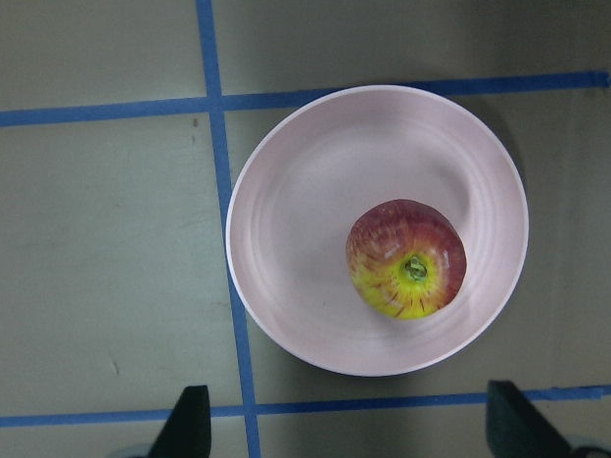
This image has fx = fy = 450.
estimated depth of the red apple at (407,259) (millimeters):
255
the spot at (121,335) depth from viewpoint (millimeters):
350
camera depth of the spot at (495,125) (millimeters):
301
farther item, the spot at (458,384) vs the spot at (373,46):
spot at (458,384)
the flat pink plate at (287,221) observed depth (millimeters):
317
